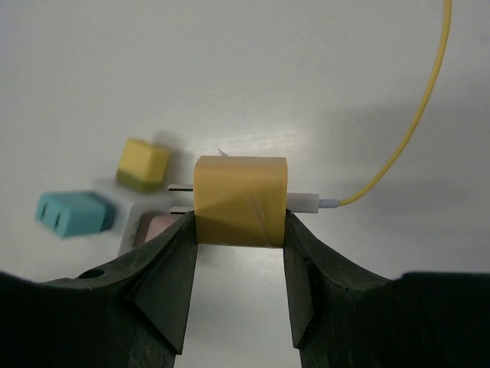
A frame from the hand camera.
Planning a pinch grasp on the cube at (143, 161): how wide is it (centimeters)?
4.7

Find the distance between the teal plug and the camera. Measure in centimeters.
22.9

